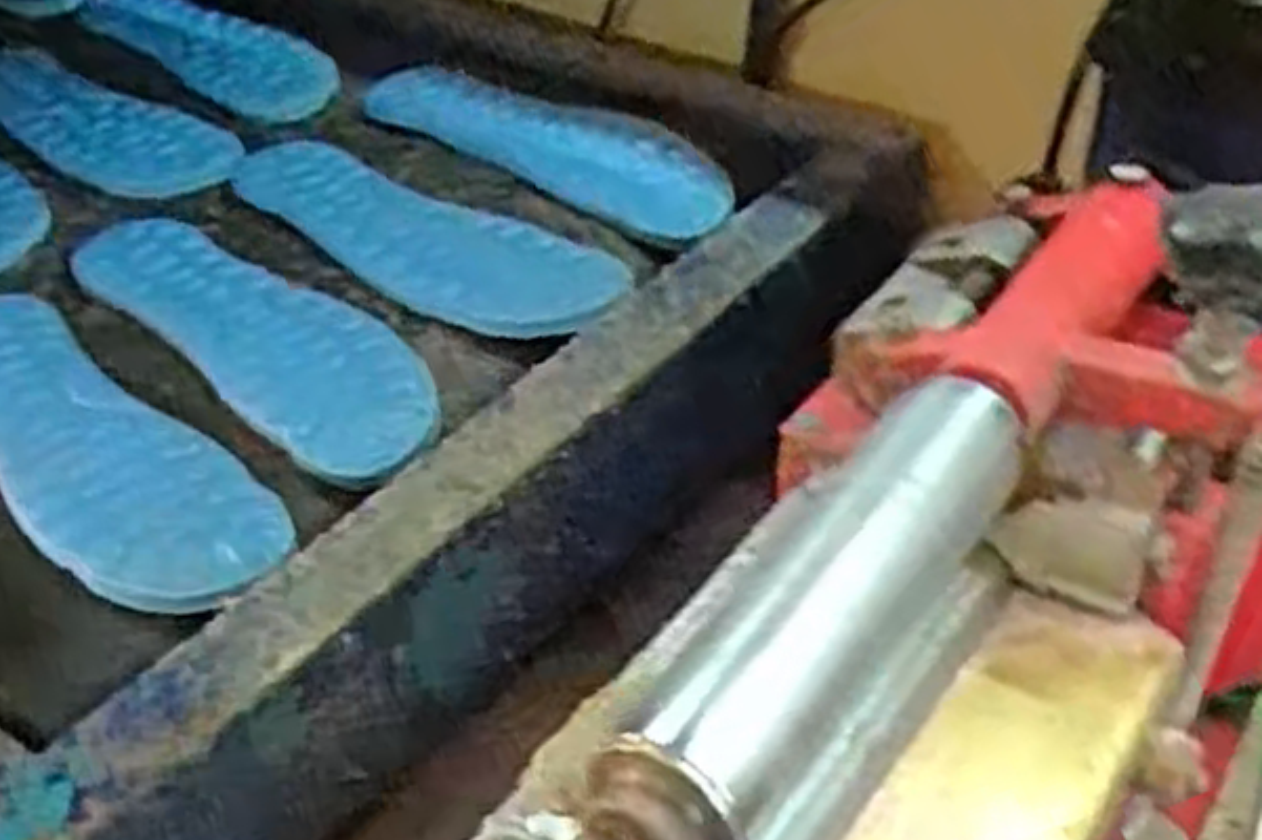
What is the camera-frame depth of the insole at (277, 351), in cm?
71.1
